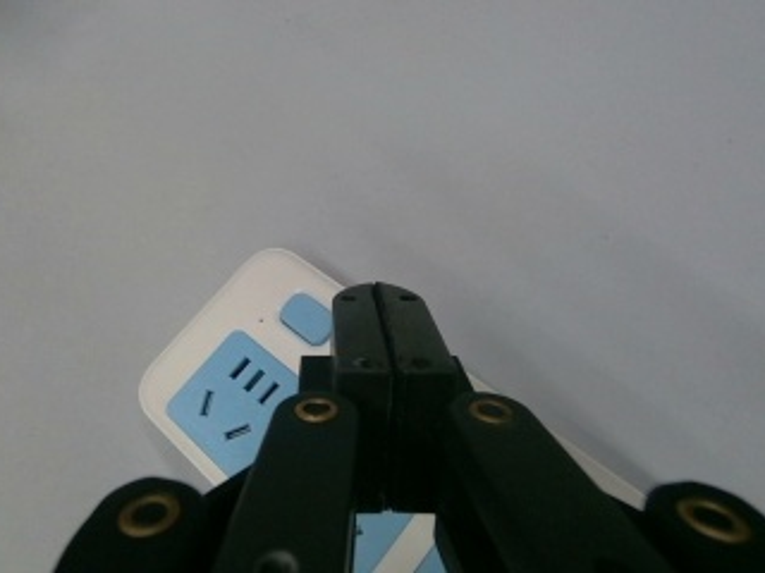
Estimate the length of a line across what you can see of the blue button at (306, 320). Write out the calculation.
Actual size ≈ 1.2 cm
Edges: (297, 333), (319, 302)
Size in pixels = √((319 − 297)² + (333 − 302)²) = 38 px
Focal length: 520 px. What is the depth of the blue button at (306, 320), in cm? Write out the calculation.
Depth = focal length × actual size / size in pixels = 520 × 1.2 / 38 = 16.4 cm
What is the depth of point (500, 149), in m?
0.213
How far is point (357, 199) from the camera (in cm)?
21.5
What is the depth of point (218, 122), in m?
0.248
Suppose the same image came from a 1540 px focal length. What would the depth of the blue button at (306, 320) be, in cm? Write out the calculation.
Depth = focal length × actual size / size in pixels = 1540 × 1.2 / 38 = 48.6 cm
